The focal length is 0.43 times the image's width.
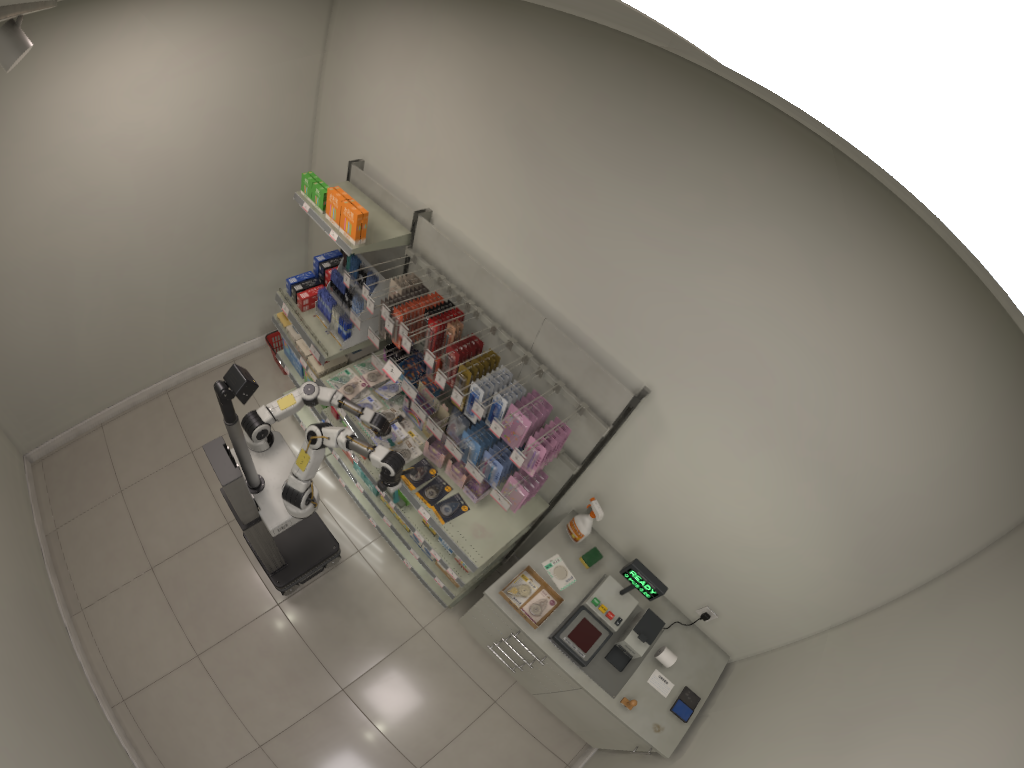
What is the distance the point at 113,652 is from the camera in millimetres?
1455

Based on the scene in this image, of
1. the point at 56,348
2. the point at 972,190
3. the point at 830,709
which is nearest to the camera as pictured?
the point at 972,190

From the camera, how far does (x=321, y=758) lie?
1582mm

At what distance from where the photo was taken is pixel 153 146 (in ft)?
5.091

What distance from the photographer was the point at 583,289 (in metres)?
1.508

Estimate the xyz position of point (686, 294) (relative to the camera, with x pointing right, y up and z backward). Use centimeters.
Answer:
(52.5, 26.9, -125.2)

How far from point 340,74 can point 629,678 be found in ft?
10.739

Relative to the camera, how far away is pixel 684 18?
15.7cm

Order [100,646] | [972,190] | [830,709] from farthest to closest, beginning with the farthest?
[100,646], [830,709], [972,190]

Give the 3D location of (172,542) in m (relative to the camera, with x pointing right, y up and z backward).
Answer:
(-2.059, -0.961, -2.030)

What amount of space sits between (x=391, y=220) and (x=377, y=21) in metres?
1.034

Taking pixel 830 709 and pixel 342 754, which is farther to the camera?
pixel 342 754

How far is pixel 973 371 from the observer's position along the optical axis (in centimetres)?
70.2

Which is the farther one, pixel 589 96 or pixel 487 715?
pixel 487 715

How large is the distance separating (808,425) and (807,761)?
1.071 metres

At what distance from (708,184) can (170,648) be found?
3.217 meters

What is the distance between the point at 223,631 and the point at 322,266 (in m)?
2.124

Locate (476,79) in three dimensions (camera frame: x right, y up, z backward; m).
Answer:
(-0.133, 1.138, -1.392)

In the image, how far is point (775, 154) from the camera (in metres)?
0.893

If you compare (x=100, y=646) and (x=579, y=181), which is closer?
(x=579, y=181)

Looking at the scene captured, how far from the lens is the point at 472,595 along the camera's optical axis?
248.1 cm

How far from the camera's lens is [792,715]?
3.378ft

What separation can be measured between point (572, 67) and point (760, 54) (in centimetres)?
130.5
